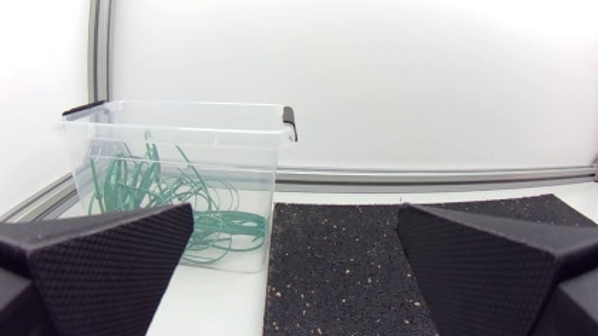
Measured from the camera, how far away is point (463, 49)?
1.913 ft

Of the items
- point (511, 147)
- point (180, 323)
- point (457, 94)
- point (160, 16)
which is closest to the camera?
point (180, 323)

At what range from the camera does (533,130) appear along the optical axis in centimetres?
64.7

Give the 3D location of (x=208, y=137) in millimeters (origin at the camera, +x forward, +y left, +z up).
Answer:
(294, 85, 28)

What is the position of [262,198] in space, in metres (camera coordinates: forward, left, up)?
(0.329, 0.037, -0.032)

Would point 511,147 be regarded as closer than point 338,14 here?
No

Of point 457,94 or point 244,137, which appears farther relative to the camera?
point 457,94

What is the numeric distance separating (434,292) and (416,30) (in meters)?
0.603

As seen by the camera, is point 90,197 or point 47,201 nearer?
point 90,197

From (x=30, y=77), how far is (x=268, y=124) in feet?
1.297

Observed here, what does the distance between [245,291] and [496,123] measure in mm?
634

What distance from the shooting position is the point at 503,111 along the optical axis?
2.064 feet

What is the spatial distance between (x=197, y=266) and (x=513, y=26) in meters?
0.776

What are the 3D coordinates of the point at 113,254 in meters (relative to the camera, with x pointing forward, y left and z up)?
(0.071, 0.047, -0.023)

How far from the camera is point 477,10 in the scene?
0.555 meters

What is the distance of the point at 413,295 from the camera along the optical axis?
0.318 metres

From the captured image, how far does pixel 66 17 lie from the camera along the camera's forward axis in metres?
0.420

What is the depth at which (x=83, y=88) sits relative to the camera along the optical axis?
0.521 m

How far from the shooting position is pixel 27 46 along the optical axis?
0.339 meters

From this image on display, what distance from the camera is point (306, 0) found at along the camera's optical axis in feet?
1.798

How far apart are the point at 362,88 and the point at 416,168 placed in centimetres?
21.0

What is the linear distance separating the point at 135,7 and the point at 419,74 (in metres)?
0.597

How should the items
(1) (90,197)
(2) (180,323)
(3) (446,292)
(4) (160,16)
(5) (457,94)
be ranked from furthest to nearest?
(5) (457,94) > (4) (160,16) > (1) (90,197) > (2) (180,323) > (3) (446,292)
